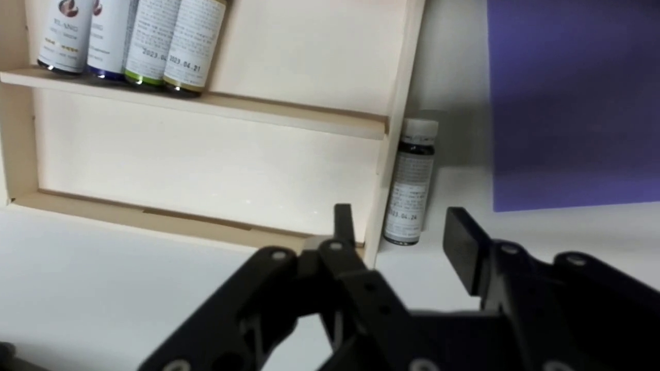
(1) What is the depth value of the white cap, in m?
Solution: Roughly 0.220 metres.
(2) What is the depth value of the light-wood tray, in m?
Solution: Roughly 0.209 metres.
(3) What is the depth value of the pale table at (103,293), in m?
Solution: Roughly 0.295 metres.
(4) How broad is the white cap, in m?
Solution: Roughly 0.021 metres.
